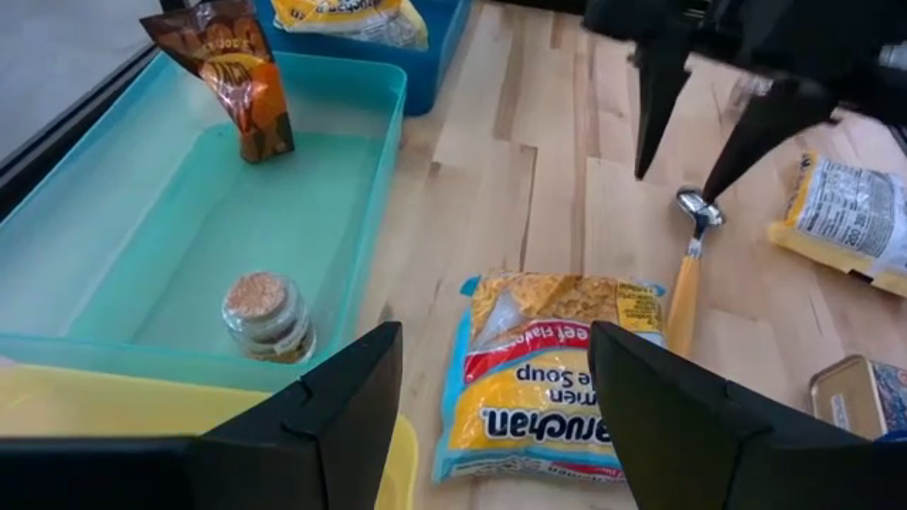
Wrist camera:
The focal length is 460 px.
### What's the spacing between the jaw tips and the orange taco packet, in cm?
Roughly 31.4 cm.

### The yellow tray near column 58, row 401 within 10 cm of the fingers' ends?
No.

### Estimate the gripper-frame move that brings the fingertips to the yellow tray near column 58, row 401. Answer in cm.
Left 18.8 cm, down 7.3 cm and forward 7.1 cm.

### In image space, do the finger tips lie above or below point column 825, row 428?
Above.

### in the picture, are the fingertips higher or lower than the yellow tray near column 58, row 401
Higher.

